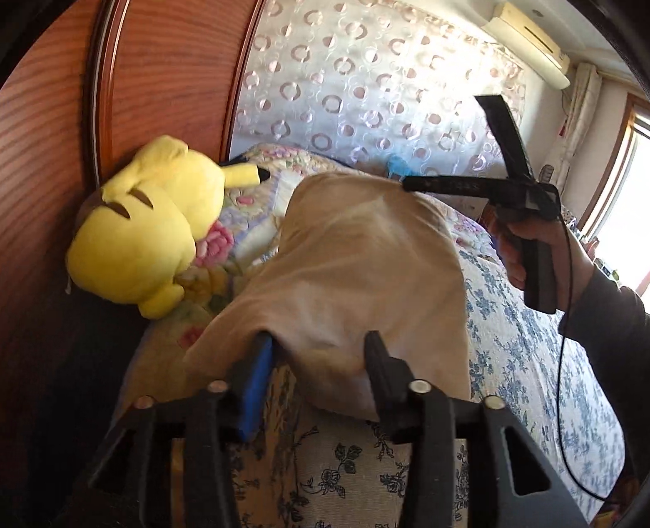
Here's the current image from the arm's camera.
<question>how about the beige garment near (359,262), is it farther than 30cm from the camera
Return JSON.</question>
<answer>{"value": false}</answer>
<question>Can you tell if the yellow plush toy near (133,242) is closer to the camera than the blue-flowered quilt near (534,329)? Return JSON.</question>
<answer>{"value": false}</answer>
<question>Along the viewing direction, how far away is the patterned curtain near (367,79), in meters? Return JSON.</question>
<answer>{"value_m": 1.506}</answer>
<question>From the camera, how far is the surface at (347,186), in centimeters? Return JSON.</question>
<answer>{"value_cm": 24.7}</answer>
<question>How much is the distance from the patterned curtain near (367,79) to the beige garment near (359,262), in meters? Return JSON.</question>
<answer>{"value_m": 1.919}</answer>
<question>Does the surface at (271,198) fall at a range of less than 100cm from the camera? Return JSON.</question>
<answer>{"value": true}</answer>
